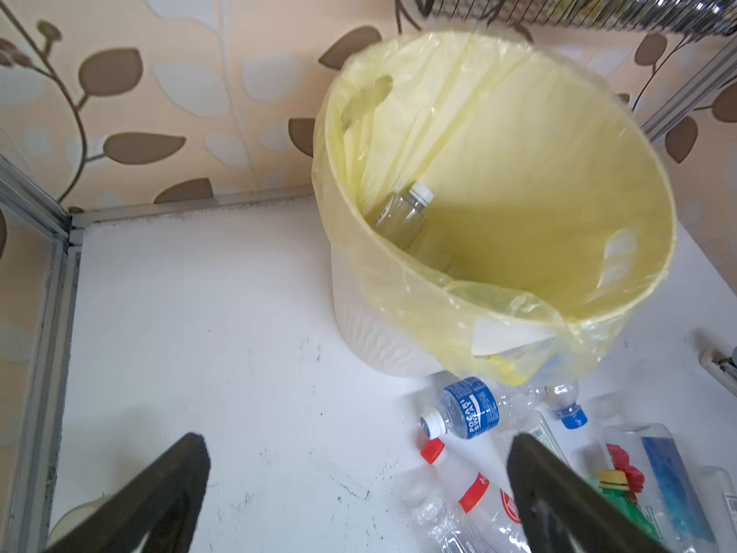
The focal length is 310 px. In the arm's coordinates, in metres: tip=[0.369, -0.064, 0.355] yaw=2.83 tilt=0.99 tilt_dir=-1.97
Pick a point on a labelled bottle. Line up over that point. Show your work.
Labelled bottle: pixel (398, 223)
Spot straight below the gripper: (323, 460)
Offset right in the picture ≈ 0.083 m
Offset up in the picture ≈ 0.259 m
Picture right, in the arm's axes = (cos(yaw), sin(yaw)) = (cos(2.83), sin(2.83)) = (-0.952, 0.307)
Picture up, in the arm's axes = (-sin(yaw), cos(yaw)) = (-0.307, -0.952)
Move = offset right × picture right + offset up × picture up = 0.083 × (-0.952, 0.307) + 0.259 × (-0.307, -0.952) = (-0.159, -0.221) m
New position = tip + move = (0.369, -0.064) + (-0.159, -0.221) = (0.210, -0.285) m
Length of the move = √((-0.159)² + (-0.221)²) = 0.272 m
Already lined up (within 0.02 m)? 0.272 ≥ 0.02, so no
